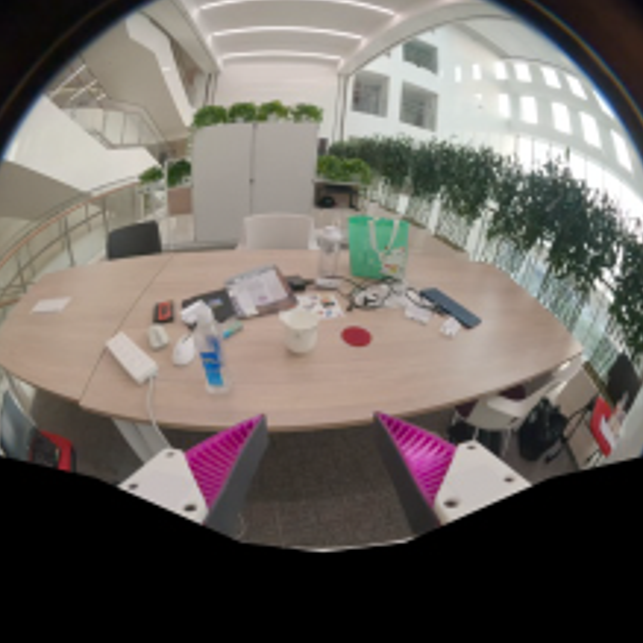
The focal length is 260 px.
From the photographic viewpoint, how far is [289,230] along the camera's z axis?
1.325 meters

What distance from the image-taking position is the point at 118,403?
0.446 m

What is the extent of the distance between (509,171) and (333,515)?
3.553 m

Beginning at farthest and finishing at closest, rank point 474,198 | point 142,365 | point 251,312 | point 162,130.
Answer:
point 162,130, point 474,198, point 251,312, point 142,365

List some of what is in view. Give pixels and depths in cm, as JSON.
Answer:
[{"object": "table", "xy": [289, 389], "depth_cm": 57.7}]

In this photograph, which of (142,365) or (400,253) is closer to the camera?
(142,365)

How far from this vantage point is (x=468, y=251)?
296.2 cm

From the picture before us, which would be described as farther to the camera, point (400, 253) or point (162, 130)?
point (162, 130)

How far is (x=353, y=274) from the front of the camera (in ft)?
3.644

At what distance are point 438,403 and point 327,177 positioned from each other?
3168mm

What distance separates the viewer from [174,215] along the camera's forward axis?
2.788m

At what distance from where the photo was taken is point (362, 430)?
151.5cm

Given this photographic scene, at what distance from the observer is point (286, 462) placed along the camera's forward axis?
51.03 inches

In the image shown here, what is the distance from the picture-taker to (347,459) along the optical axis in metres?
1.341

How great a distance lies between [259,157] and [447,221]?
2.645 meters

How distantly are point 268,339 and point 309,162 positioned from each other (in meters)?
2.828

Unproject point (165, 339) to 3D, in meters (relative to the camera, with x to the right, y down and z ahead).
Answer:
(-0.442, 0.051, 0.632)

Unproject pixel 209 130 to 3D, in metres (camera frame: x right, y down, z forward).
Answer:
(-1.335, -2.255, 2.164)
